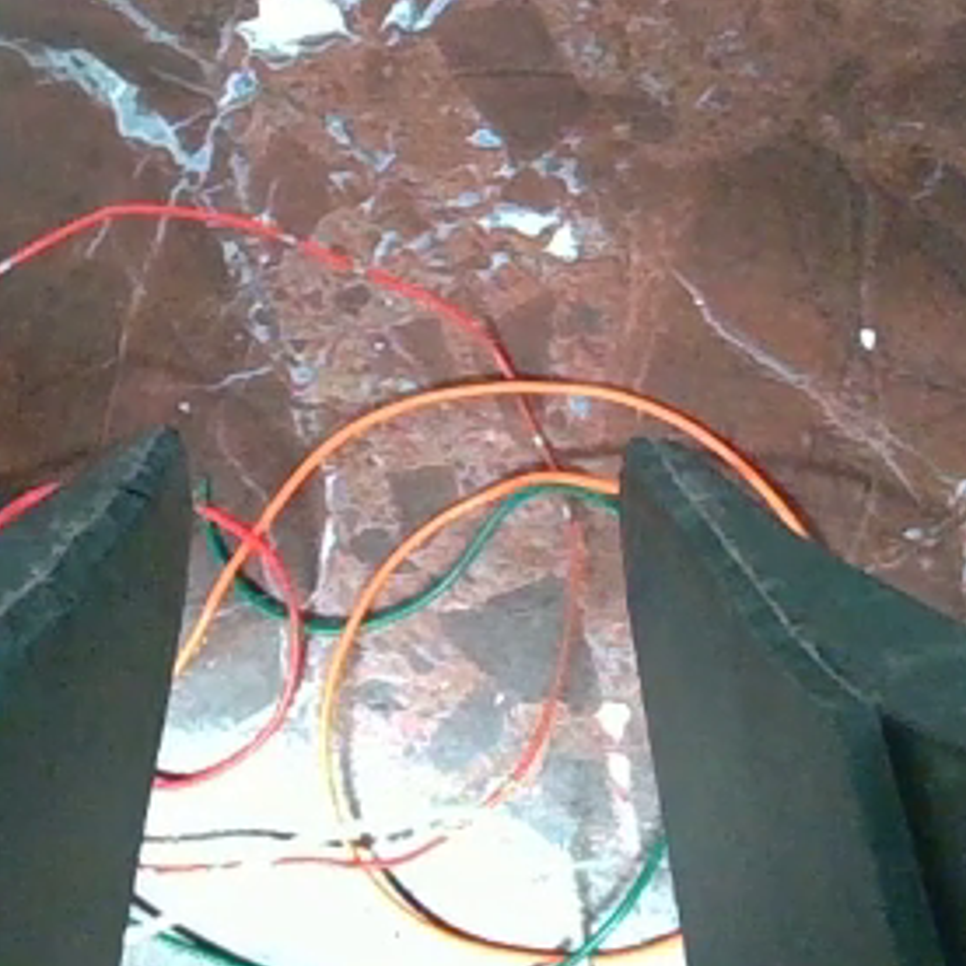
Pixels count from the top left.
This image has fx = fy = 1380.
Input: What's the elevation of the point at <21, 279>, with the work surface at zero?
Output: ~0.0 cm
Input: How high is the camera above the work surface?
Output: ~25.5 cm
